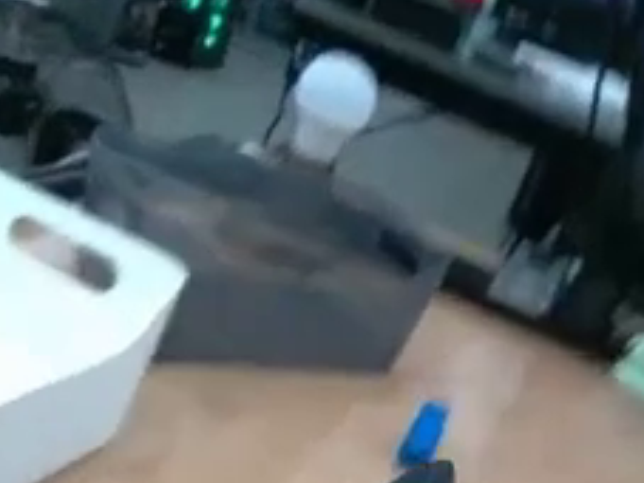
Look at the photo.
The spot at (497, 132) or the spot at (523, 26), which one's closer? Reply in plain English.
The spot at (497, 132) sits closer.
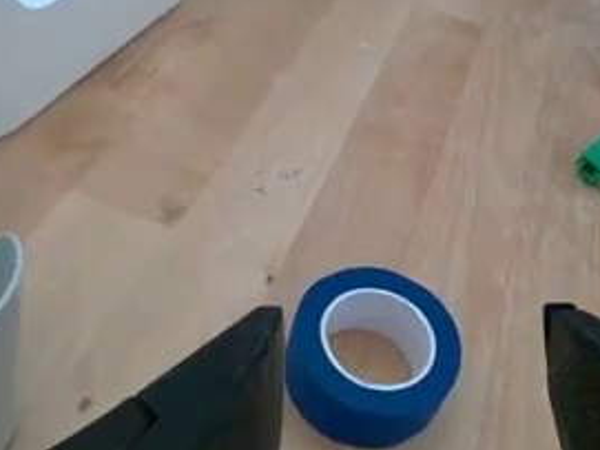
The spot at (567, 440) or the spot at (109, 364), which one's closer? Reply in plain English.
The spot at (567, 440) sits closer.
